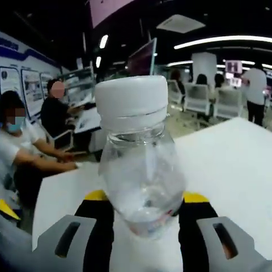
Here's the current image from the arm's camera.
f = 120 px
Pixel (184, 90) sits 2113 millimetres from the camera.
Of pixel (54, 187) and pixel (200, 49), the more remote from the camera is pixel (200, 49).
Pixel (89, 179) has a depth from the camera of 339 millimetres.
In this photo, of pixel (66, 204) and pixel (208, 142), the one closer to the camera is pixel (66, 204).
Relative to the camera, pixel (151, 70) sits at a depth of 322 millimetres.
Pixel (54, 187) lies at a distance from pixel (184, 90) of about 2423 millimetres.
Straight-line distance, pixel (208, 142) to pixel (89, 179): 465 millimetres.
